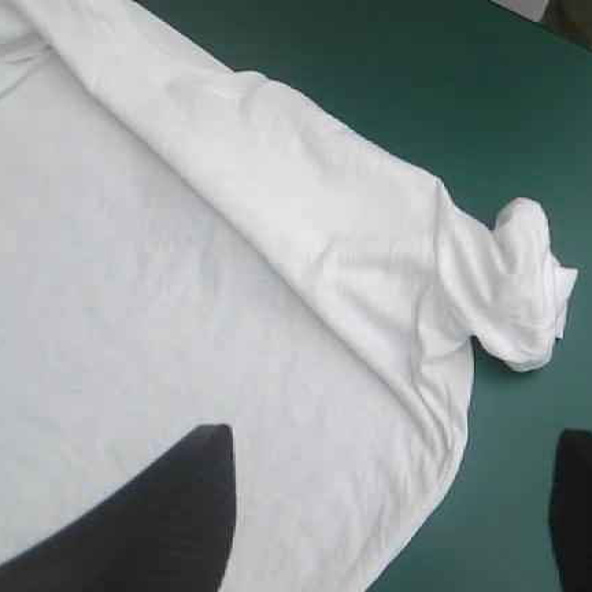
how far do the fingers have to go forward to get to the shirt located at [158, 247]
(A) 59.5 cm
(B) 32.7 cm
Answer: B
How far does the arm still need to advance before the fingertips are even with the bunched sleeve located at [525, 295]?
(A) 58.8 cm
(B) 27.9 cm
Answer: B
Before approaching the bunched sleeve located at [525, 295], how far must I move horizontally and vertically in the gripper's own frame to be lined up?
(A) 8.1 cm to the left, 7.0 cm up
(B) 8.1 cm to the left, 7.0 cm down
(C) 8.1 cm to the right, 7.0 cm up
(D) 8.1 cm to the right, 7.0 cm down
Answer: D
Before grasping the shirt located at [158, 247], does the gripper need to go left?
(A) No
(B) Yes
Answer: B
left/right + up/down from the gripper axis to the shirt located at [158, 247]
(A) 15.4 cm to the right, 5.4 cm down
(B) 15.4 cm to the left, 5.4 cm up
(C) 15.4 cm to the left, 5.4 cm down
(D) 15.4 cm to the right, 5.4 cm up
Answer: C
